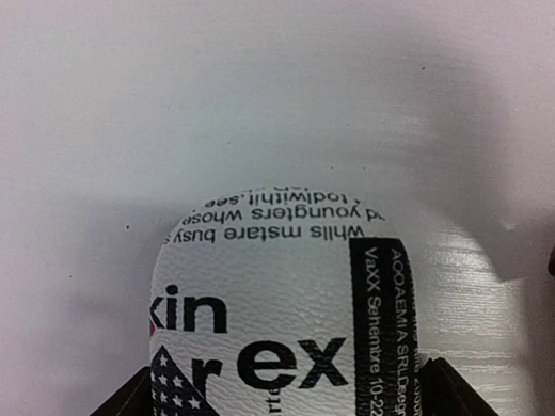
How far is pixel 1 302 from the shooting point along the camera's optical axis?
0.377 feet

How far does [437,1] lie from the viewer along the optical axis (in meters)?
0.116

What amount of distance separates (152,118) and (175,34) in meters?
0.035

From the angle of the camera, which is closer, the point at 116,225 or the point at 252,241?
the point at 252,241

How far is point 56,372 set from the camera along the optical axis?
0.355 feet

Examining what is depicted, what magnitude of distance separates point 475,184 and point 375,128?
3.7 centimetres

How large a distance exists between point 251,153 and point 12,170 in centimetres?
10.3

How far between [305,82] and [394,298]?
0.248 ft

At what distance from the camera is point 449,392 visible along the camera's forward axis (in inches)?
2.83

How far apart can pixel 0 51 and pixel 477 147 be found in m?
0.217

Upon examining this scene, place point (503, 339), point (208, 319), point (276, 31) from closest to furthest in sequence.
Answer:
point (208, 319), point (503, 339), point (276, 31)

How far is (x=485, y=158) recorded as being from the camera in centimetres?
10.5

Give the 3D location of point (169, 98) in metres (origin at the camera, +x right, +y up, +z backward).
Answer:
(-0.038, 0.038, -0.119)

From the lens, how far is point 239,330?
6.7cm

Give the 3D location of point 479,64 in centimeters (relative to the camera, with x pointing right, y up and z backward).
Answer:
(7.3, 5.1, -11.0)

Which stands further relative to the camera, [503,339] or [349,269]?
[503,339]

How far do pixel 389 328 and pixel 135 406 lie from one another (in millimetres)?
61

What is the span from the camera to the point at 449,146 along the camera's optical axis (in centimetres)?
10.7

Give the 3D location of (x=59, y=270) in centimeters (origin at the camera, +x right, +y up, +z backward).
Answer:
(-7.9, -2.3, -11.4)

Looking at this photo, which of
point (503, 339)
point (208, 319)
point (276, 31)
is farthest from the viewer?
point (276, 31)

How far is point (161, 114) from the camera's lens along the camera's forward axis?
0.119 meters

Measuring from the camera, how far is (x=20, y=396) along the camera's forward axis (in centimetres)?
10.8
